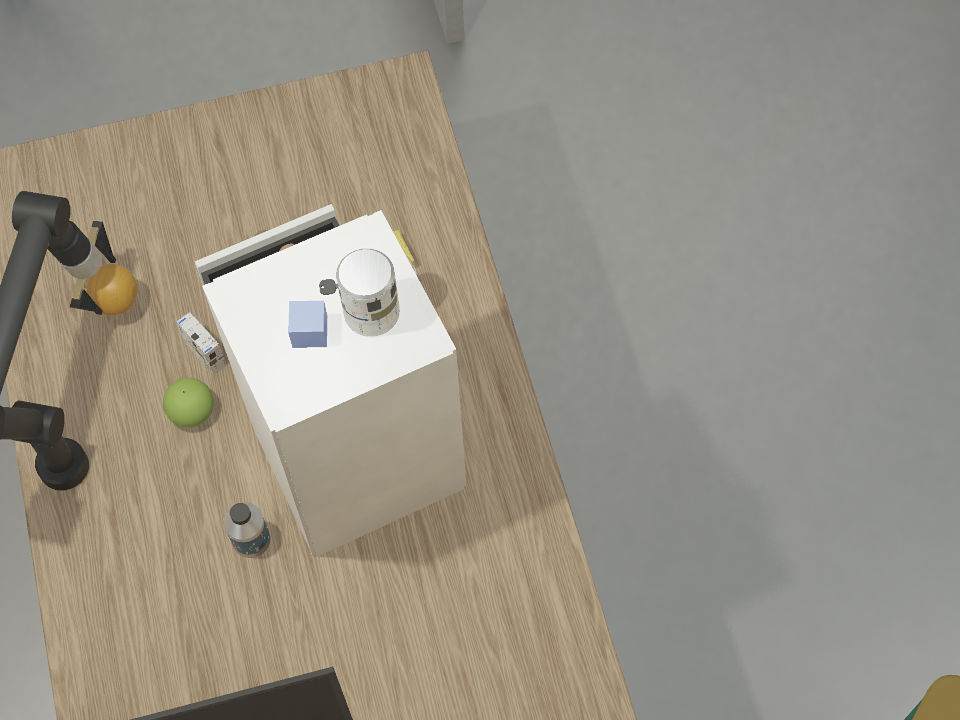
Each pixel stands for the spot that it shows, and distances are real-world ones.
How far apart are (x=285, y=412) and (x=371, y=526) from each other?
463mm

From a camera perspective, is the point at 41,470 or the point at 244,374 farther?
the point at 41,470

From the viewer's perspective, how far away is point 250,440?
259.6 centimetres

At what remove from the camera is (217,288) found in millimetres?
2173

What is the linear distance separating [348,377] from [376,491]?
33.4 centimetres

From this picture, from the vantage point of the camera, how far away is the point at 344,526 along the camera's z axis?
2455mm

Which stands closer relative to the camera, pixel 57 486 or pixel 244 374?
pixel 244 374

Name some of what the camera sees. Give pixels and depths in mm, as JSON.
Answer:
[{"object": "key", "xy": [327, 286], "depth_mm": 2167}, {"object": "bottle", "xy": [247, 530], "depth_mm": 2429}]

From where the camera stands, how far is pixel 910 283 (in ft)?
11.330

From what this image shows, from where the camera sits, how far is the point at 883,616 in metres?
3.135

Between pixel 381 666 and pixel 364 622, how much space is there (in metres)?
0.073

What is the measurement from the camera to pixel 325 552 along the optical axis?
2508 mm

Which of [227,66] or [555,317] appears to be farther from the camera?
[227,66]

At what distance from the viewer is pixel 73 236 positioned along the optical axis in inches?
96.42

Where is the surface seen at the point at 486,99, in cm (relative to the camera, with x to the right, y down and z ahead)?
(1.5, -58.8, 368.3)

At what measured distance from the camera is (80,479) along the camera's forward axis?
2.558m

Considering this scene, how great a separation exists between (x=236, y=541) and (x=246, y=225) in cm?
59.7

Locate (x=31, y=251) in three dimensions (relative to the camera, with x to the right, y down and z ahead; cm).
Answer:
(-64.0, -15.5, 233.1)
